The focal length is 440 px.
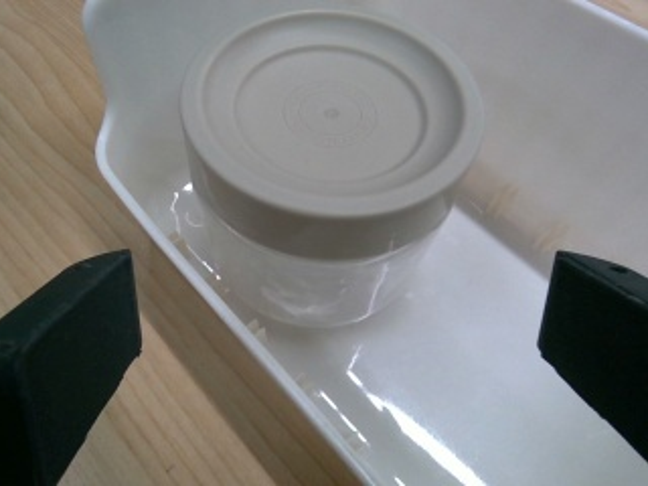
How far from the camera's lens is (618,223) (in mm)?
172

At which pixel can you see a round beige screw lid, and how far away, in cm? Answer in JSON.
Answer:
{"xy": [331, 152], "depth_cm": 11.2}

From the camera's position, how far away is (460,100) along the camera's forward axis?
11.7 centimetres

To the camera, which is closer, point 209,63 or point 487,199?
point 209,63

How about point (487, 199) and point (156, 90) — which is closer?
point (156, 90)

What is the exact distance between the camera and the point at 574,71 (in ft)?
0.514

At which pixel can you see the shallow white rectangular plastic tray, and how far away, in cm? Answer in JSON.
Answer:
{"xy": [570, 132], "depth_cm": 16.8}

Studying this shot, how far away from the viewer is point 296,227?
0.100 meters

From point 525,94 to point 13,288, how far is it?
0.719ft

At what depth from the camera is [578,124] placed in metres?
0.165

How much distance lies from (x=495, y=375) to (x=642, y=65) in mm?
115

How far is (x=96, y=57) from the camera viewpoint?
0.136 m

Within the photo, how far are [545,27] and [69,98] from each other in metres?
0.227

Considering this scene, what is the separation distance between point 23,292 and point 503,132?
0.209 metres

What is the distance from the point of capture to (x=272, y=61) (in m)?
0.126

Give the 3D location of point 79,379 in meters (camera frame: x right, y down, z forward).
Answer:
(-0.039, 0.022, 0.067)

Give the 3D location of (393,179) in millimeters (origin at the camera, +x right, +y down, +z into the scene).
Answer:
(16, -15, 106)

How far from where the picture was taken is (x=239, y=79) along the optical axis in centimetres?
12.0

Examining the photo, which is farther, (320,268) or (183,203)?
(183,203)
